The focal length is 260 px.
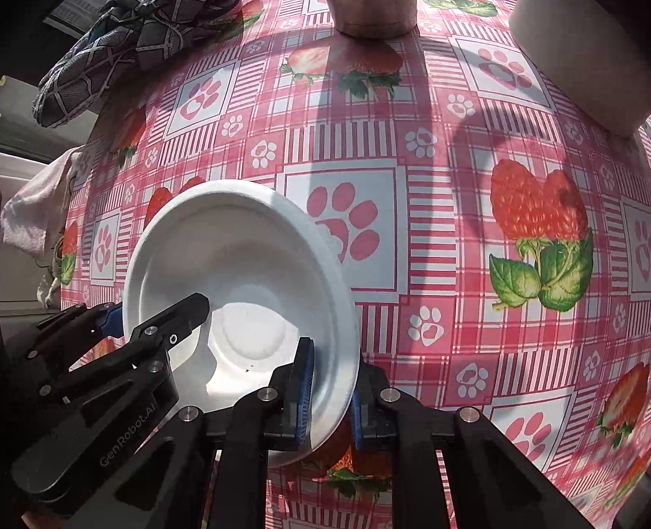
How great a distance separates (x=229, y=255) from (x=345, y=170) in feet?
0.274

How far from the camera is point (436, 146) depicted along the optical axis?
0.128m

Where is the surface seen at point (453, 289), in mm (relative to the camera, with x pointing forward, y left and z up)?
(122, -67, -13)

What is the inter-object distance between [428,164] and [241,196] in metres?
0.101

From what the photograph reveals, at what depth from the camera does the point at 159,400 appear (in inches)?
2.95

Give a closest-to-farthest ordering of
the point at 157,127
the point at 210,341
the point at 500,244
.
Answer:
the point at 500,244 → the point at 210,341 → the point at 157,127

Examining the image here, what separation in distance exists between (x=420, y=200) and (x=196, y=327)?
0.484 ft

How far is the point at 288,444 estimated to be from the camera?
6.0 cm

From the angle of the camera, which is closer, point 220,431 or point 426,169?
point 220,431

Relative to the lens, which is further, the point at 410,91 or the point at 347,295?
the point at 410,91

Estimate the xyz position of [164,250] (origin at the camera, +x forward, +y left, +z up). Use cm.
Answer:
(13.4, 9.8, 0.9)

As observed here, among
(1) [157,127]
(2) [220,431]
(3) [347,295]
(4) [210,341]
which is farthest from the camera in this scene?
(1) [157,127]

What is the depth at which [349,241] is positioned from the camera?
0.137 metres

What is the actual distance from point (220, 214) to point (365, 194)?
0.258 feet

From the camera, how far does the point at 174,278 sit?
0.471 ft

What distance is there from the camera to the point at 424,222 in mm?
129

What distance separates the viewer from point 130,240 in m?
0.189

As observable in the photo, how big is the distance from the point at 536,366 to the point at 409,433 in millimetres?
111

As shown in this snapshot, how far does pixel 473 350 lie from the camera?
116mm

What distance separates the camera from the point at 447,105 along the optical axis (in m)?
0.127

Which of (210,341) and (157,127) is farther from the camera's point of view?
(157,127)

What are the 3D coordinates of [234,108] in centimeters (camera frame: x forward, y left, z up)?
(16.8, 7.2, 12.5)

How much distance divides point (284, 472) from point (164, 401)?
0.117m
